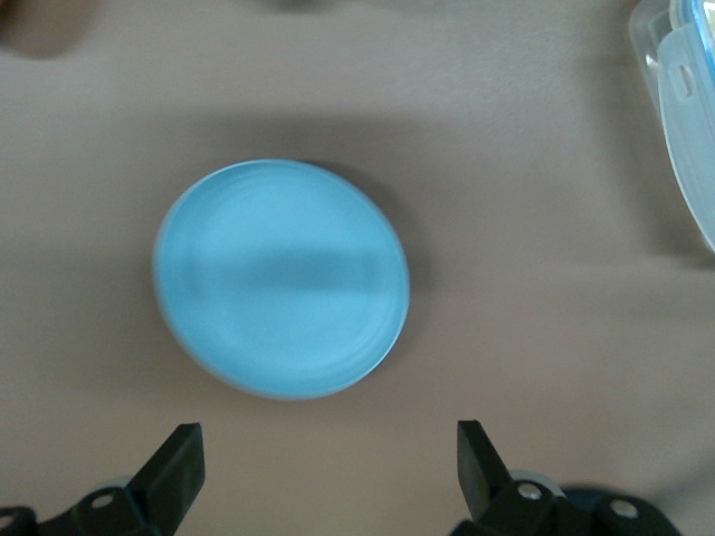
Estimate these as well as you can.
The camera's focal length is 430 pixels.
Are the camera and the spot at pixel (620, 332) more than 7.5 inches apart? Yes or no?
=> yes
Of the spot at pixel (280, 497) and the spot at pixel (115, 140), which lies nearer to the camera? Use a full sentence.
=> Depth-wise, of the spot at pixel (280, 497) and the spot at pixel (115, 140), the nearer is the spot at pixel (115, 140).
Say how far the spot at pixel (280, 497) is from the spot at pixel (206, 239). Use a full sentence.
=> The straight-line distance between the spot at pixel (280, 497) and the spot at pixel (206, 239) is 10.9 inches.
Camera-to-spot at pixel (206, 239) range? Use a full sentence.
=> The spot at pixel (206, 239) has a depth from the camera of 13.7 inches.
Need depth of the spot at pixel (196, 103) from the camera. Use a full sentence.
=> Relative to the camera, the spot at pixel (196, 103) sits at a depth of 12.4 inches.
